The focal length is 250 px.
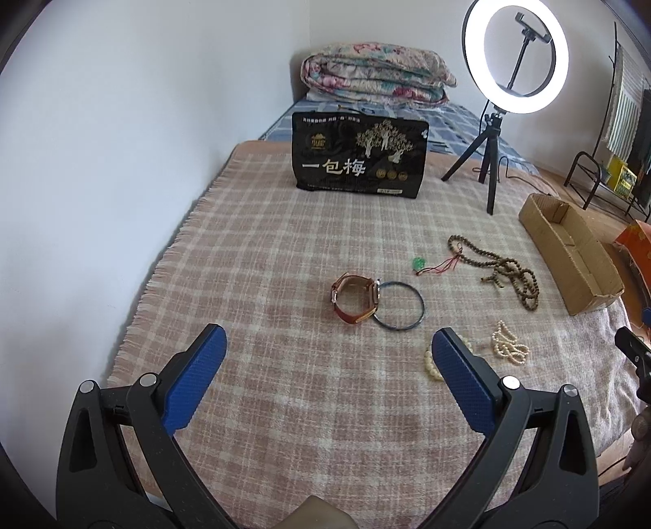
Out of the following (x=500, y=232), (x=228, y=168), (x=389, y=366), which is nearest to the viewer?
(x=389, y=366)

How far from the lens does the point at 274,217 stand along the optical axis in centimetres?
40.3

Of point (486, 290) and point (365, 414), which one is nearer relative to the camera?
point (365, 414)

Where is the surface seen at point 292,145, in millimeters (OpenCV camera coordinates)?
(-58, -193, 404)

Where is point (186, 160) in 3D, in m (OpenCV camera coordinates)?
(-0.262, -0.182, 0.396)

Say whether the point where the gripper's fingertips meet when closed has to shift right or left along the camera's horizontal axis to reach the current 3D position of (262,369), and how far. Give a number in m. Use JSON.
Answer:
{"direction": "left", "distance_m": 0.067}

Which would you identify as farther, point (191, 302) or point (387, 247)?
point (387, 247)

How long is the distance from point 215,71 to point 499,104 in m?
0.577

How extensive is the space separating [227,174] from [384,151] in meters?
0.337

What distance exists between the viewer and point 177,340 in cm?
25.5

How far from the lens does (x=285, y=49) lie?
0.782 meters

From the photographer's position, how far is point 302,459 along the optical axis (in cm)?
17.7

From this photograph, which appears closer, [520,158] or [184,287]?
[184,287]

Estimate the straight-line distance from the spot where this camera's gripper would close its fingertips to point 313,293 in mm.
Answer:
175

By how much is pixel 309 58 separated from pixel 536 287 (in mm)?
1160

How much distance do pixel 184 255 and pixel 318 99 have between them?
3.369ft

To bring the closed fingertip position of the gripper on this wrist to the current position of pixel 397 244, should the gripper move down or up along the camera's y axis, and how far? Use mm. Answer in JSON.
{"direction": "up", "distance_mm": 53}

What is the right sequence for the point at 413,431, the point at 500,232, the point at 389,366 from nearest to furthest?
the point at 413,431 < the point at 389,366 < the point at 500,232

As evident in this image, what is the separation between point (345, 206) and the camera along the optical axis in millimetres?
423

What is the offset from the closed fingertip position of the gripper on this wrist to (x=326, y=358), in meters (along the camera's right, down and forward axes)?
(0.001, 0.073, 0.120)

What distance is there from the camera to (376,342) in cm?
26.2

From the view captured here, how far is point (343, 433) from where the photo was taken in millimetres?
196

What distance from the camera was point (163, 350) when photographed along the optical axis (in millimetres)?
244

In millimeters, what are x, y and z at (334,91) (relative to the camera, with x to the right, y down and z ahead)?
(37, -768, 989)

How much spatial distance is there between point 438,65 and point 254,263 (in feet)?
3.803

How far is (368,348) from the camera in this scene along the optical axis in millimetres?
257

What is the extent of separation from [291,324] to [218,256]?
0.156 m
